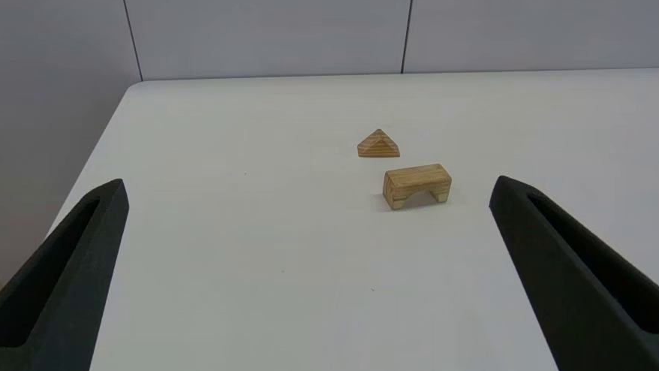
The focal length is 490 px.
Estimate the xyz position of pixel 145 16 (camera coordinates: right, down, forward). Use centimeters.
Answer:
(-25.8, -23.6, 66.5)

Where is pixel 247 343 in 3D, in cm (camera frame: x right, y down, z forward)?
(-6.4, 12.2, 36.3)

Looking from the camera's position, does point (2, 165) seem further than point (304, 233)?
Yes

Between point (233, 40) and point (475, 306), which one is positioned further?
point (233, 40)

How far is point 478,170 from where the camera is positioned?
55.6 cm

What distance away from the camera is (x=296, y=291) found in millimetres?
407

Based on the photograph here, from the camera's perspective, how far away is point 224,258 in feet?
1.422

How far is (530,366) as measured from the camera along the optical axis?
1.190ft

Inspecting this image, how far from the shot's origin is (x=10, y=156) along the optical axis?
2.583ft

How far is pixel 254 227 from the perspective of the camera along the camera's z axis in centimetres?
46.7

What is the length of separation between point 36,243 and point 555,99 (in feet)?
3.132

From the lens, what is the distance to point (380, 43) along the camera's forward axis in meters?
0.720

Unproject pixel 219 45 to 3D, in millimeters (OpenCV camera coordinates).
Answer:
(-161, -202, 699)

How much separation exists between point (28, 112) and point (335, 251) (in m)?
0.596

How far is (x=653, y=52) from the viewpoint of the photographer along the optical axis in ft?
2.511

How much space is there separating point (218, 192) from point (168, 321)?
167 mm

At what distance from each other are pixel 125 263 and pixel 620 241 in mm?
459

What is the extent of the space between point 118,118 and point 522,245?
2.020 ft

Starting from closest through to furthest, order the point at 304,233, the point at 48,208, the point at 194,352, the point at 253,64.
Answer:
the point at 194,352
the point at 304,233
the point at 253,64
the point at 48,208

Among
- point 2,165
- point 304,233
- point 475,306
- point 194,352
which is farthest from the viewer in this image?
point 2,165

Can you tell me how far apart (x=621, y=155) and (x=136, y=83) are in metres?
0.655

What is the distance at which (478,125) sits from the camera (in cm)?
63.4

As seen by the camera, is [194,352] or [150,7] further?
[150,7]
